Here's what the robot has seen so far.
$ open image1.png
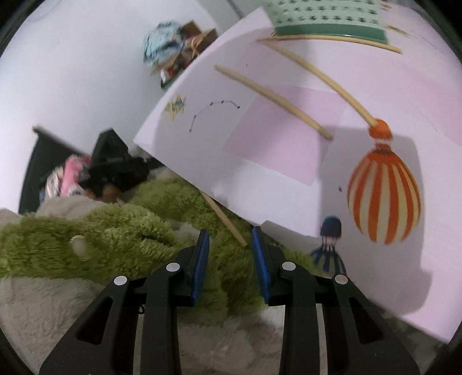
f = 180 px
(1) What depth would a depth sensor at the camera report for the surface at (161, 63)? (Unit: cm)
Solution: 101.9 cm
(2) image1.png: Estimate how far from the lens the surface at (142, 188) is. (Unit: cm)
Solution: 25.4 cm
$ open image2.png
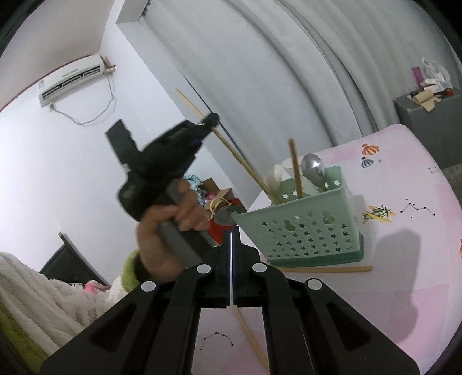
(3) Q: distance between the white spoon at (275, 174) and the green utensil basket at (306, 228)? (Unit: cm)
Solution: 10.3 cm
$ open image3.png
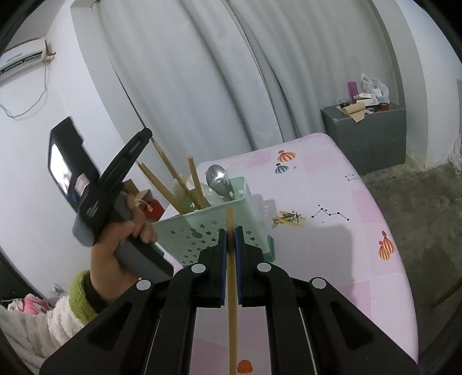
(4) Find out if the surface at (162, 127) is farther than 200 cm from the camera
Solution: no
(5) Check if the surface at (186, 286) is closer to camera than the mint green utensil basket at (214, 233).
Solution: yes
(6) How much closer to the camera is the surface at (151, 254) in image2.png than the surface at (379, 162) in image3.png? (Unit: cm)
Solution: 65.6 cm
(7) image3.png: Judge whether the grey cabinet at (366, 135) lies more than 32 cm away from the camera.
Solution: yes
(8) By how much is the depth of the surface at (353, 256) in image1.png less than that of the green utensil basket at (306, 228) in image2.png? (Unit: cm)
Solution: 14.3 cm
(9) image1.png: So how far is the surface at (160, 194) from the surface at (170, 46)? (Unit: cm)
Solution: 131.4 cm
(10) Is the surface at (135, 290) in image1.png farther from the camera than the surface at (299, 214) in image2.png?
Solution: no
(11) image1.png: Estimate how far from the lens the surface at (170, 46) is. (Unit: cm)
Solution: 91.7 cm
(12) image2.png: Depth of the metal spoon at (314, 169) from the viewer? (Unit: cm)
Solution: 22.8 cm
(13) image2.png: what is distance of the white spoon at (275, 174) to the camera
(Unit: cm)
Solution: 28.5 cm
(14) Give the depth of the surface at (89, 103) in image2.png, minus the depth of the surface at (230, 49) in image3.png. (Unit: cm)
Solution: 46.3 cm
